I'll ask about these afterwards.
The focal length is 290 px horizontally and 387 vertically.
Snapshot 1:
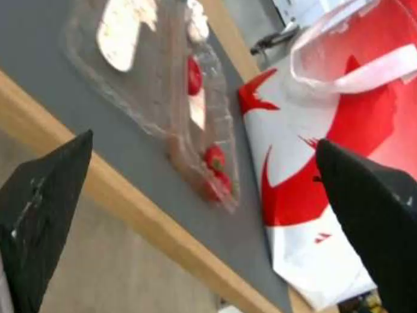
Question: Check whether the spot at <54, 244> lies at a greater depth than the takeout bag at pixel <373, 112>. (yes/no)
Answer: No.

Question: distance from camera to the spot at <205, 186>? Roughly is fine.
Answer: About 29 centimetres.

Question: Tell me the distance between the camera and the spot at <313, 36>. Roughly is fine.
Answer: About 46 centimetres.

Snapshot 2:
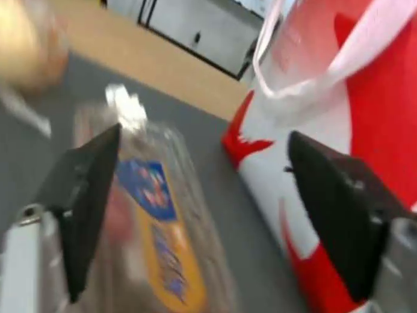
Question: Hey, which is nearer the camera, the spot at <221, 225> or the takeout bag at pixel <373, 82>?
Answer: The takeout bag at pixel <373, 82>.

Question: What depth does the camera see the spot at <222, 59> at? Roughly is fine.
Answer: About 321 centimetres.

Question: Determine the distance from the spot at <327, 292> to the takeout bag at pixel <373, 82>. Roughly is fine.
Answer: About 14 centimetres.

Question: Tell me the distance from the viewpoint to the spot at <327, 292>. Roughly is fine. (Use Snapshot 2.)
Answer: About 28 centimetres.

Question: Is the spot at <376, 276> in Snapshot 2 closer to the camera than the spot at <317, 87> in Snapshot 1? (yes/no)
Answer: Yes.

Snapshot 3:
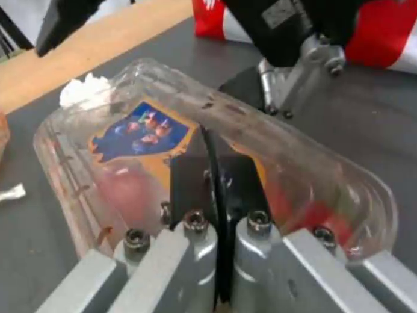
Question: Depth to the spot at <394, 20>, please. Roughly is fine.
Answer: About 21 centimetres.

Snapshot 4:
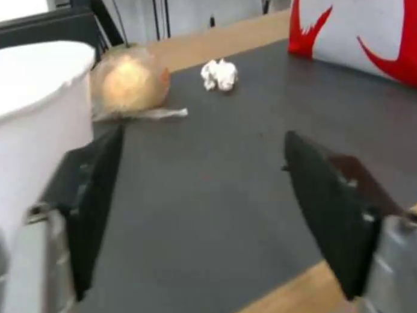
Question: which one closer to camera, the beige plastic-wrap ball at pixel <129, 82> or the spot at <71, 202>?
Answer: The spot at <71, 202>.

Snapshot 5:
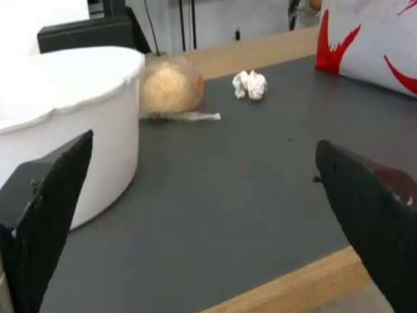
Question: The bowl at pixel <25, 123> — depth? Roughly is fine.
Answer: About 17 centimetres.

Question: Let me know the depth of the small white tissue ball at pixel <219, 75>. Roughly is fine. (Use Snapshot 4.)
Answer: About 42 centimetres.

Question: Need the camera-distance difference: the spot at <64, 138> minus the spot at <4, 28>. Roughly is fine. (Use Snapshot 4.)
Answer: About -31 centimetres.

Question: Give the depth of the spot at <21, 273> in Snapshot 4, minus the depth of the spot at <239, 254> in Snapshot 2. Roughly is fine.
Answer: -23 centimetres.

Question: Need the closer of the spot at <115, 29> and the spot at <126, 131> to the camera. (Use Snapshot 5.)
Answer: The spot at <126, 131>.

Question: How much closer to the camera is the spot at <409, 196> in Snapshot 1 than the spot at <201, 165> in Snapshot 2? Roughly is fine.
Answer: 29 centimetres.

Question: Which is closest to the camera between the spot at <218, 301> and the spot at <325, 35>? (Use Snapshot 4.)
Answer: The spot at <218, 301>.

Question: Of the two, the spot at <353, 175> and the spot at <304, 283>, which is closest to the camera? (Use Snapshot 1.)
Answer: The spot at <353, 175>.

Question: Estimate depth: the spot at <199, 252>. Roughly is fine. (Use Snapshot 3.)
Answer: About 9 centimetres.

